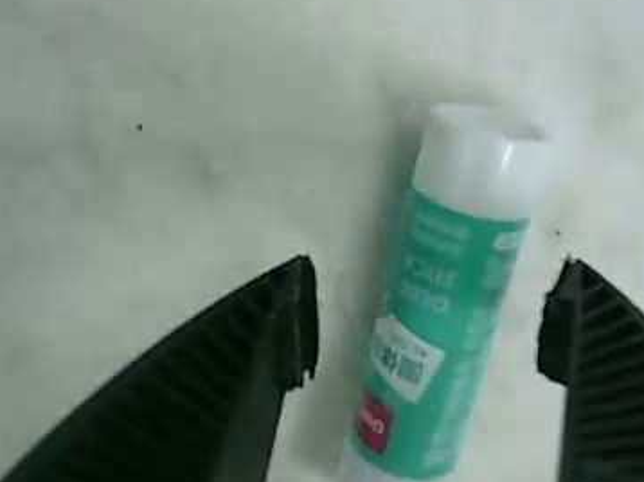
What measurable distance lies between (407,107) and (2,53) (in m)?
0.073

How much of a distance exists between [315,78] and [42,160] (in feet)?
0.175

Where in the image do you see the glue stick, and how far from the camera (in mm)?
(445, 337), 136 mm

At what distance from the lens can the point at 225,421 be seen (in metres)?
0.101

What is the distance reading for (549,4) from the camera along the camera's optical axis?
13.0 centimetres

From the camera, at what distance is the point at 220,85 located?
0.142 m

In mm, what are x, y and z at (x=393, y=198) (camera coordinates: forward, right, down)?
(145, 13, -8)

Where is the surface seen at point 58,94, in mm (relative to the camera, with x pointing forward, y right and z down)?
(147, -47, -26)

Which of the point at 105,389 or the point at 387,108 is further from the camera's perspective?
the point at 387,108

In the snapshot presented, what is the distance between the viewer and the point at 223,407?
10.3cm

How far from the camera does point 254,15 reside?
0.137 m

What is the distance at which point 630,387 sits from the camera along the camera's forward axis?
10.3 cm

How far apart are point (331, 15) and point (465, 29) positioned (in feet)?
0.075

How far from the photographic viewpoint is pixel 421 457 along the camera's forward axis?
14.5 cm

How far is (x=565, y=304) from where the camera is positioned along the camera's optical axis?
0.404 feet

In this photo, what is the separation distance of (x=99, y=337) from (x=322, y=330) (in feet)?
0.144
